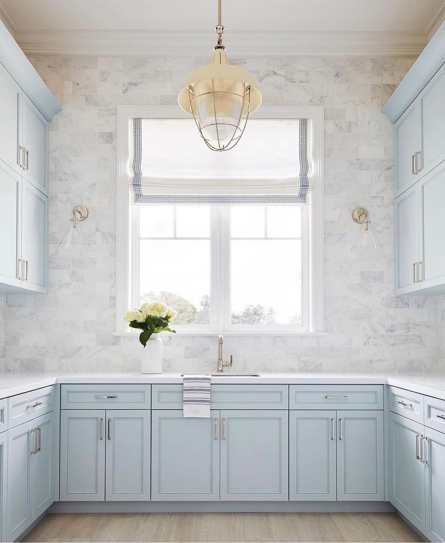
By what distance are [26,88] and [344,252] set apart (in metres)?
2.44

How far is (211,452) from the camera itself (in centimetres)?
315

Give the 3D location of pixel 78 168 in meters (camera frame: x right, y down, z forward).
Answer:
(-1.06, -0.76, 3.78)

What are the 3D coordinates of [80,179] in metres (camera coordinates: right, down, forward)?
(-1.05, -0.68, 3.78)

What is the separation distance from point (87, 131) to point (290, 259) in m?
1.80

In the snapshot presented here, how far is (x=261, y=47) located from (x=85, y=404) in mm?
2812

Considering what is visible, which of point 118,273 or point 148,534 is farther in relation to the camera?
point 118,273

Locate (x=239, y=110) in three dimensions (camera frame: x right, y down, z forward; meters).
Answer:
(0.07, -0.68, 2.16)

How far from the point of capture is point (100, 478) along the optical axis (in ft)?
10.3

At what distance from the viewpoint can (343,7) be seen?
11.3 feet

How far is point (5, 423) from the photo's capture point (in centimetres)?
249

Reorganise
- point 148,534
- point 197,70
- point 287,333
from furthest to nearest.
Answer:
point 287,333
point 148,534
point 197,70

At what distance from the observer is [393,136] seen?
380 cm

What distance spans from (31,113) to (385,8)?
2495 mm

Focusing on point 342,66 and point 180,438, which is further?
point 342,66

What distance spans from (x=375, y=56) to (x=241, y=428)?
2880 millimetres

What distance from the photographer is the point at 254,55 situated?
12.5 ft

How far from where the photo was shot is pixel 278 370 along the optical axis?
3.70 m

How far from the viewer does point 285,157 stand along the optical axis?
3.83 meters

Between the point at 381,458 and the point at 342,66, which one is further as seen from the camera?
the point at 342,66

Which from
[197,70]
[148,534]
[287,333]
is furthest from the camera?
[287,333]

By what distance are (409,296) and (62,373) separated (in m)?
2.53

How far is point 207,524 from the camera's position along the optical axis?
300cm
